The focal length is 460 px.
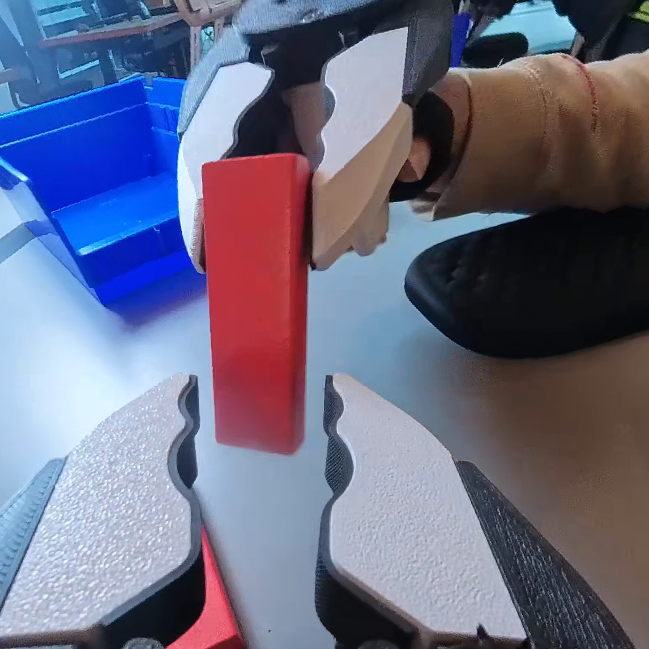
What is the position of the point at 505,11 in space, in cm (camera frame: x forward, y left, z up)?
(92.0, -28.1, 49.2)

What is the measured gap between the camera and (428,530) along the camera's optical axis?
0.08m

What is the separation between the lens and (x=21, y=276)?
1.353 feet

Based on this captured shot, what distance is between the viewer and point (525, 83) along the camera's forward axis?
29.4 centimetres

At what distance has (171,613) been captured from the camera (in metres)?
0.06

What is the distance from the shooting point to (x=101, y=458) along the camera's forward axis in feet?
0.28

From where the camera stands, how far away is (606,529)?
0.19 m

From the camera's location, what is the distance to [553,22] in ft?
4.20

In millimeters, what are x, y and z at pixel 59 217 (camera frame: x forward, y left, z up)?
(522, 311, 117)

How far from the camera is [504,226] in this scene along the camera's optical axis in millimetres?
367

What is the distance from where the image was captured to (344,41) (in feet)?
0.62

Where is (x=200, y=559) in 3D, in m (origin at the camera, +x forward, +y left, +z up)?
(0.067, 0.020, -0.039)
